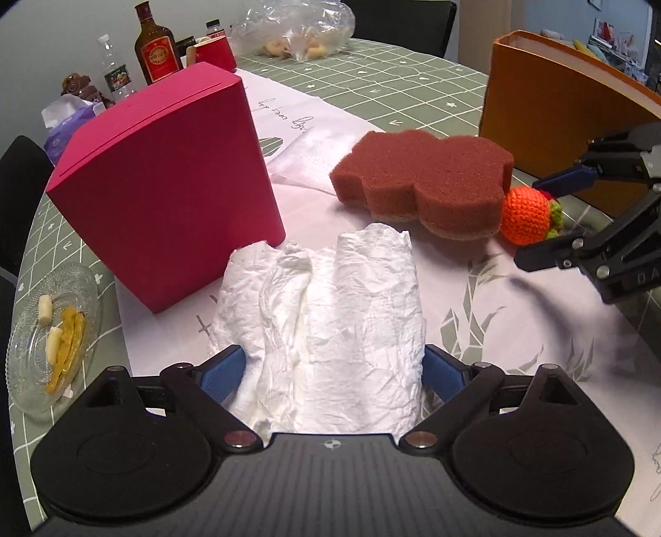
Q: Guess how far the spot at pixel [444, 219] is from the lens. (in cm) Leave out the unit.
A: 16.9
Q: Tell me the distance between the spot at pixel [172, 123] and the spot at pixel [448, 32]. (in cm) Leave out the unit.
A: 64.2
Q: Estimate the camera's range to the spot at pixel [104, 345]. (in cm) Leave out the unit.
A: 18.1
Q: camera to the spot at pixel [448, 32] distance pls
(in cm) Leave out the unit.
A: 46.1
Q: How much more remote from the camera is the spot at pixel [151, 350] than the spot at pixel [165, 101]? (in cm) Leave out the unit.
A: 4.8
